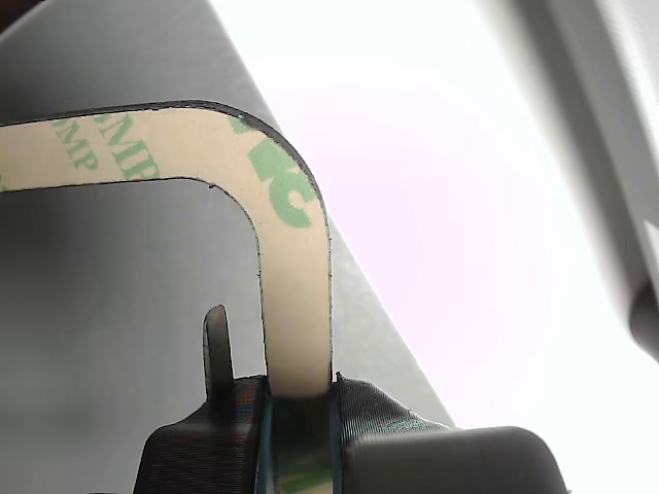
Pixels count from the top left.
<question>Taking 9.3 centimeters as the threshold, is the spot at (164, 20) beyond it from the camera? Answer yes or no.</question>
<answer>Yes.</answer>
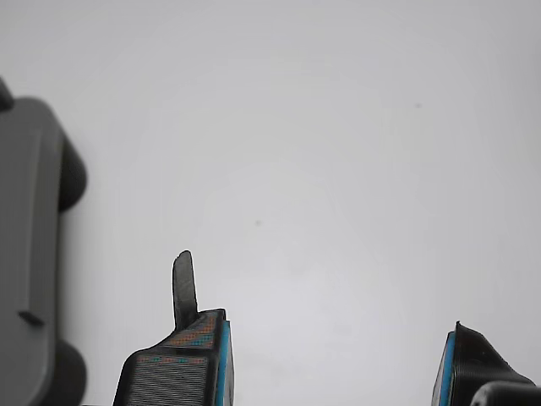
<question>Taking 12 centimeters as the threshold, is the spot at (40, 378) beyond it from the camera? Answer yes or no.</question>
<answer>Yes.</answer>
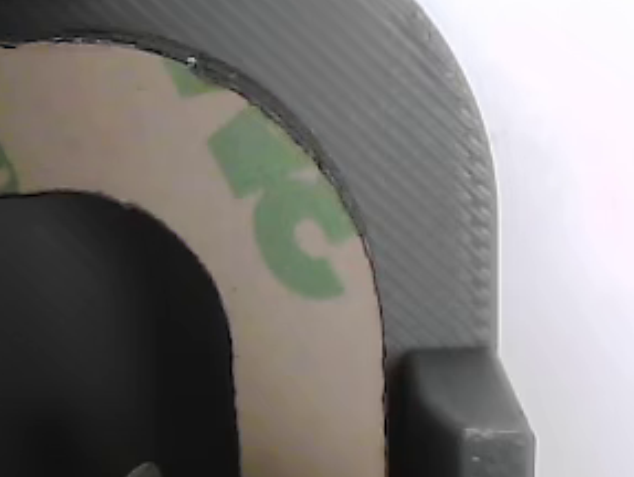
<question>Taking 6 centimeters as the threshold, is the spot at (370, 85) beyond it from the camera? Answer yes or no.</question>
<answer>Yes.</answer>
